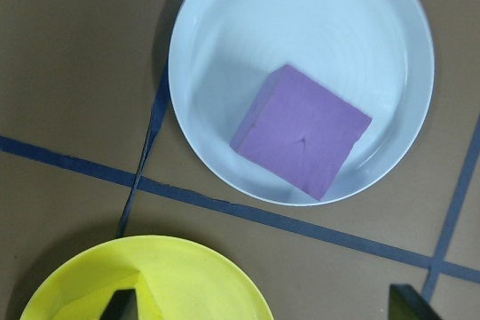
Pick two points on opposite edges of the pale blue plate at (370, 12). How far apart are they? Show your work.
Actual size ≈ 18.9 cm
Opposite edges: (169, 69), (434, 69)
Apparent size = 434 - 169 = 265 px
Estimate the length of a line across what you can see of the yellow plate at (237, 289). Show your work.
Actual size ≈ 16.0 cm
Opposite edges: (31, 297), (263, 297)
Apparent size = 263 - 31 = 232 px
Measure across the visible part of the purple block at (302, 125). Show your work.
Actual size ≈ 5.8 cm
Opposite edges: (272, 172), (327, 88)
Apparent size = √((327 - 272)² + (172 - 88)²) = 100 px
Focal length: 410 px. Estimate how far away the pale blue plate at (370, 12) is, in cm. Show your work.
Depth = focal length · actual size / apparent size = 410 · 18.9 / 265 = 29.2 cm
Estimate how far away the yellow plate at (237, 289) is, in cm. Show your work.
Depth = focal length · actual size / apparent size = 410 · 16.0 / 232 = 28.3 cm
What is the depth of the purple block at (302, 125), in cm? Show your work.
Depth = focal length · actual size / apparent size = 410 · 5.8 / 100 = 23.8 cm
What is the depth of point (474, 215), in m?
0.321
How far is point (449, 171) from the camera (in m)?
0.317
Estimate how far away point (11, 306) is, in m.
0.296
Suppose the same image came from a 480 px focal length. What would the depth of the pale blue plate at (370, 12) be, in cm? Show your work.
Depth = focal length · actual size / apparent size = 480 · 18.9 / 265 = 34.2 cm
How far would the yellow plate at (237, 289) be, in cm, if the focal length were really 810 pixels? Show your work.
Depth = focal length · actual size / apparent size = 810 · 16.0 / 232 = 55.9 cm
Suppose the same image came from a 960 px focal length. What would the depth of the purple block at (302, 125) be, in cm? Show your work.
Depth = focal length · actual size / apparent size = 960 · 5.8 / 100 = 55.7 cm
